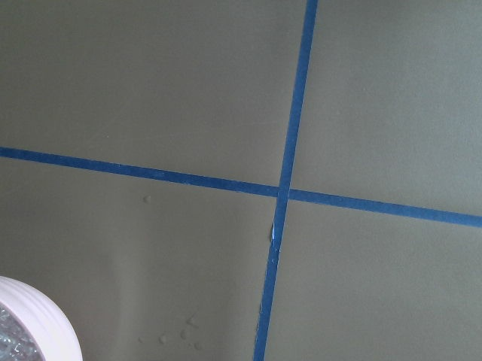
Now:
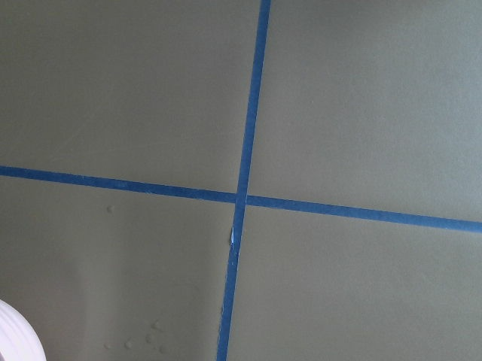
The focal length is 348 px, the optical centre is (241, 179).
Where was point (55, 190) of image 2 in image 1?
[90, 178]
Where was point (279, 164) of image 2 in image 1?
[325, 156]
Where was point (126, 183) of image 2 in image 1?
[163, 173]
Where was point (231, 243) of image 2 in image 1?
[272, 239]
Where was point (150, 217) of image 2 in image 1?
[187, 209]
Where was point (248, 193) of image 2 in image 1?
[291, 187]
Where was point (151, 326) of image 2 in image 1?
[187, 321]
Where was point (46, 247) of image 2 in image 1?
[81, 236]
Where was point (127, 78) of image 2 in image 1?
[166, 62]
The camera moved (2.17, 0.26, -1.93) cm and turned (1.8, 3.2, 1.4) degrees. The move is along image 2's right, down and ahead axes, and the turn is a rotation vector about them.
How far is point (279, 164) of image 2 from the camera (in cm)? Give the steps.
In image 1: (325, 156)
Lens distortion: small
Without the rotation = (325, 156) rotated by (-1.8, -3.2, -1.4) degrees = (304, 165)
Shift in x = 304 − 279 = 25 px
Pixels from centre = 304 − 241 = 63 px
Depth = (focal length × move right − pixels from centre × move ahead) ÷ shift = (348 × 2.17 − 63 × (-1.93)) ÷ 25 = (755.16 − (-121.59)) ÷ 25 = 876.75 ÷ 25 = 35.1 cm
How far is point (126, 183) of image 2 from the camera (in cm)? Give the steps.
In image 1: (163, 173)
Lens distortion: small
Without the rotation = (163, 173) rotated by (-1.8, -3.2, -1.4) degrees = (142, 186)
Shift in x = 142 − 126 = 16 px
Pixels from centre = 142 − 241 = -99 px
Depth = (focal length × move right − pixels from centre × move ahead) ÷ shift = (348 × 2.17 − (-99) × (-1.93)) ÷ 16 = (755.16 − 191.07) ÷ 16 = 564.09 ÷ 16 = 35.3 cm
